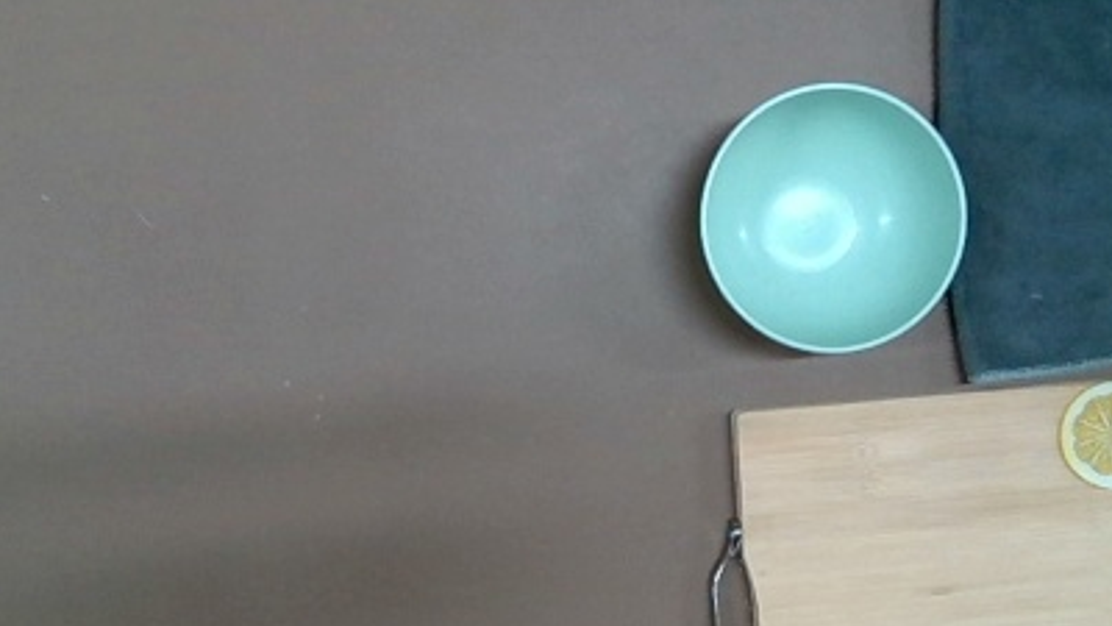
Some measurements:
**Before I do anything, I need to know how wide the green bowl is. Use m.**
0.132 meters

**Distance, the cutting board at (985, 605) to the green bowl at (838, 215) in m?**
0.226 meters

